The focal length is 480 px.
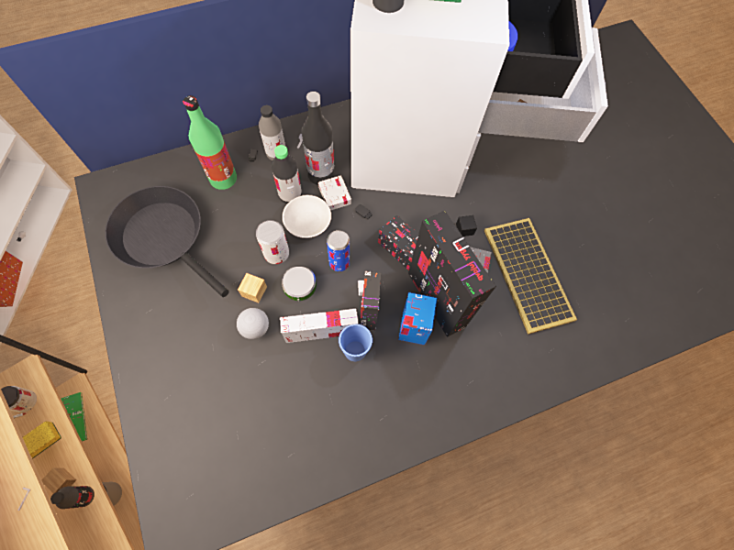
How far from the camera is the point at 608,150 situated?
1.43 metres

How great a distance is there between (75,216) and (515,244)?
196.3 cm

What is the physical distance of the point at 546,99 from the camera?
1157mm

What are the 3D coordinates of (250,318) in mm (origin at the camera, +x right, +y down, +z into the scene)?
(-269, 101, 1122)

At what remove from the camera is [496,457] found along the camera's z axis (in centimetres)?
185.2

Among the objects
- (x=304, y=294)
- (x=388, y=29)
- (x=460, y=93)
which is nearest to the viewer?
(x=388, y=29)

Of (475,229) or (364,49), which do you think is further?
(475,229)

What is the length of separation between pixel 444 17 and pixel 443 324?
659 millimetres

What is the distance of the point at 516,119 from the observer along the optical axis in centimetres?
106.7

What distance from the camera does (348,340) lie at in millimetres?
1157

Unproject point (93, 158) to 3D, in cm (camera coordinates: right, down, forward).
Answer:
(-84.7, -36.2, 149.6)

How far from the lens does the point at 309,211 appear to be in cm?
131.7

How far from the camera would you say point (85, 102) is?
4.315ft

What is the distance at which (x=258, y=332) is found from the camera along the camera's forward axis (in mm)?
1130

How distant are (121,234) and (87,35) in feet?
1.58

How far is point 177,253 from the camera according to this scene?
1.26 m

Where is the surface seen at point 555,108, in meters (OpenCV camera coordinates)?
(0.400, -0.353, 1.026)

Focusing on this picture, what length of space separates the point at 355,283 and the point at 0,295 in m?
1.62

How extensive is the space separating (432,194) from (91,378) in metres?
1.54

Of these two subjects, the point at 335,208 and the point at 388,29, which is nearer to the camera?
the point at 388,29

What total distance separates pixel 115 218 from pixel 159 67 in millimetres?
427

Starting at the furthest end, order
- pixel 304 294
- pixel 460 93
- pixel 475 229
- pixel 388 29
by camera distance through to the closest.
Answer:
pixel 475 229, pixel 304 294, pixel 460 93, pixel 388 29
